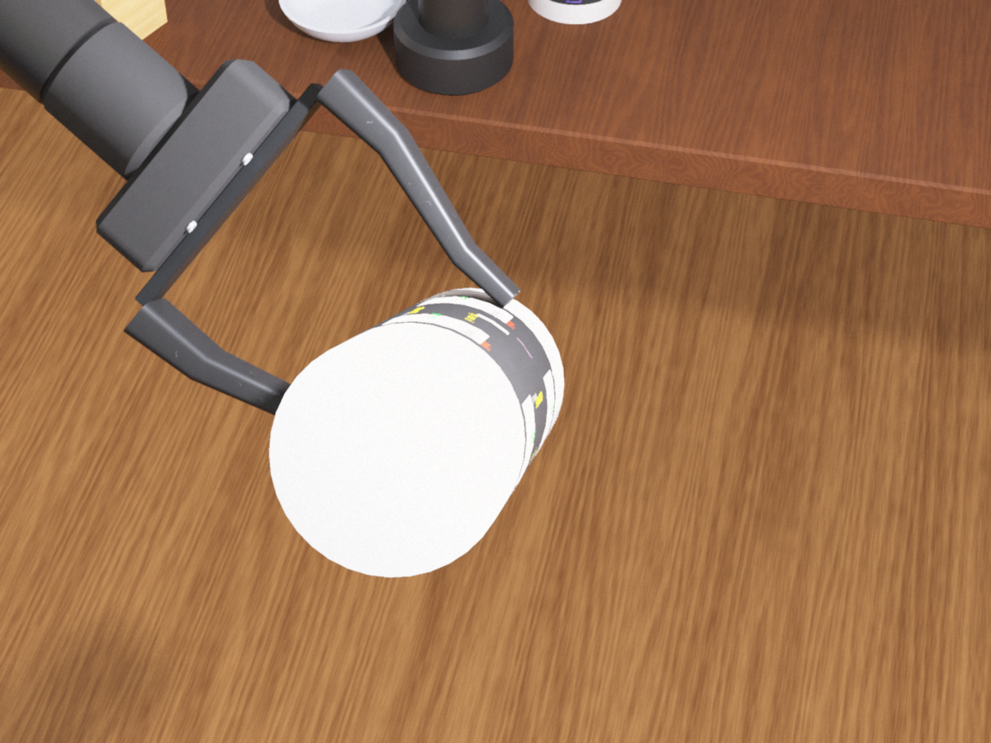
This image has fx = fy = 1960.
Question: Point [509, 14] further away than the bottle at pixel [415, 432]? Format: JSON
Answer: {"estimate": true}

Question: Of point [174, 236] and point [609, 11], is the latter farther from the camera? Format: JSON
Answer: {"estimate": true}

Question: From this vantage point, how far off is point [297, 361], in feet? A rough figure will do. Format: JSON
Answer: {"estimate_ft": 7}

